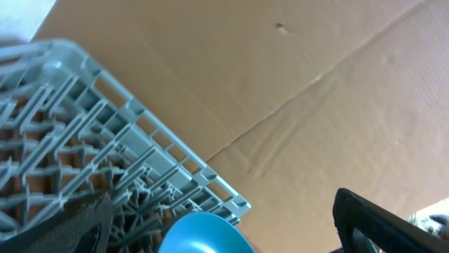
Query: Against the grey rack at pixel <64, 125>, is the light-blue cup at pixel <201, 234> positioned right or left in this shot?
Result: Right
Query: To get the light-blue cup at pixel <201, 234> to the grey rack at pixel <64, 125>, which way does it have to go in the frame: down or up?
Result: Up
